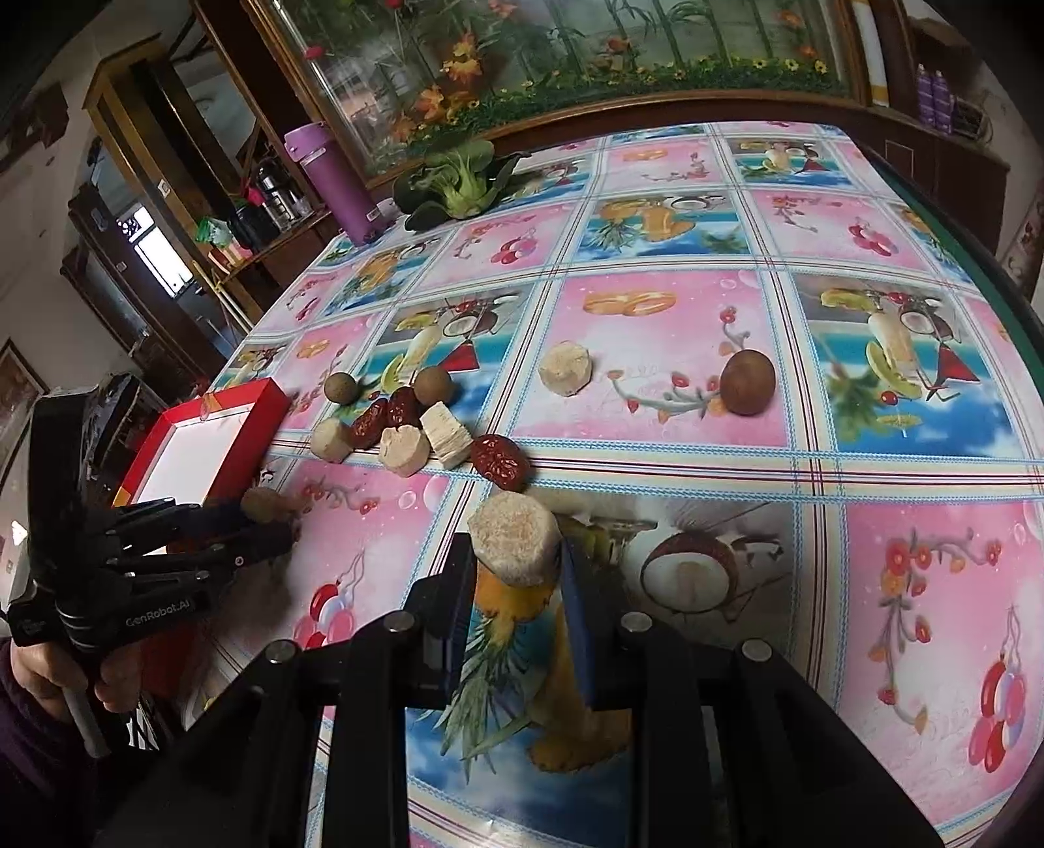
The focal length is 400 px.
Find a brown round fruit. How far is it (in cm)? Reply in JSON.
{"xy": [748, 378], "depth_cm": 13.4}
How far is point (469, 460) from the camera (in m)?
0.186
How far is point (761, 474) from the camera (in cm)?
13.0
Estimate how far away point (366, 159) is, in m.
1.183
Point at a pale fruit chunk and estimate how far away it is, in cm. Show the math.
Position in the image: (516, 537)
Opposite edges: (473, 547), (558, 530)
Size in pixels = √((558 - 473)² + (547 - 530)²) = 87 px
Physical size ≈ 2.5 cm
Distance from the camera = focal length × physical size / size in pixels = 400 × 2.5 / 87 = 11.5 cm
